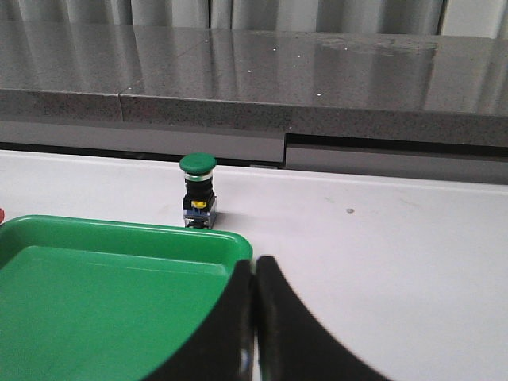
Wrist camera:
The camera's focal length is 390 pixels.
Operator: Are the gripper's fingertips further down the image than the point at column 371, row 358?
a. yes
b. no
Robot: b
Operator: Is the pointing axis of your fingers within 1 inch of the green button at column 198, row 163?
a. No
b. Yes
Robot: a
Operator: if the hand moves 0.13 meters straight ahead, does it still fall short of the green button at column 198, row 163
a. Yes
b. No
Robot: a
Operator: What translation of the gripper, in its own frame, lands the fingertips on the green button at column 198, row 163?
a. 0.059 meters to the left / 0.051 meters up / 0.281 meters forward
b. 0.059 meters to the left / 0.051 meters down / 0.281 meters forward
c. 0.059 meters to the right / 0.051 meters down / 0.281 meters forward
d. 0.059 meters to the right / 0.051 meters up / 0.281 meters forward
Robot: b
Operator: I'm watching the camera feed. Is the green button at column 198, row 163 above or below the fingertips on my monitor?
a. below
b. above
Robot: b
